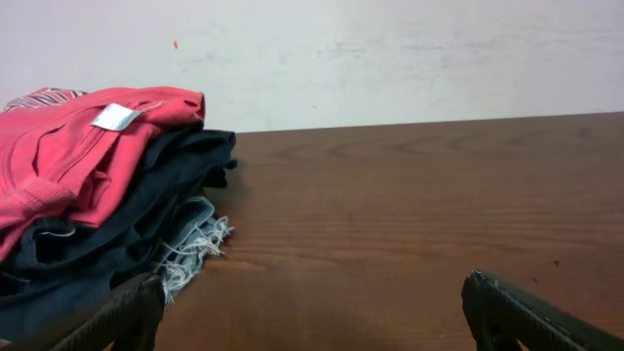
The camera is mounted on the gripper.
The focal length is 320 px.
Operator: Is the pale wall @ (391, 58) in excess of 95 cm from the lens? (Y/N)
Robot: N.
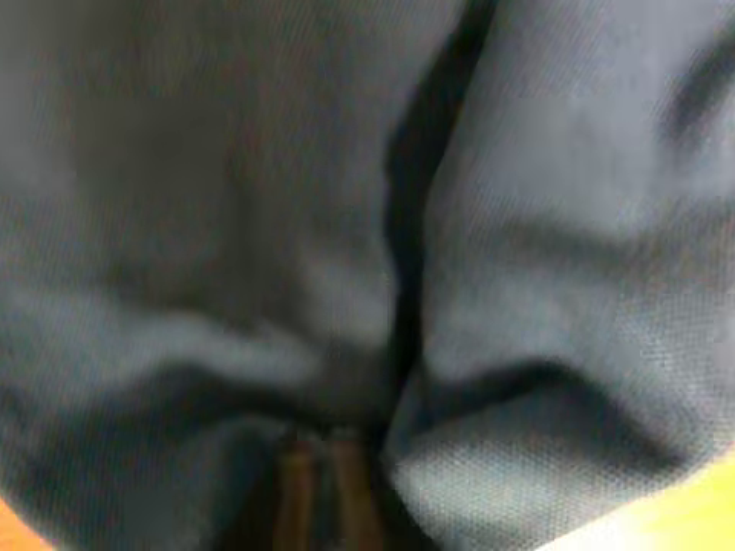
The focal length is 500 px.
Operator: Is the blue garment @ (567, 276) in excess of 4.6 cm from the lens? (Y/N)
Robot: Y.
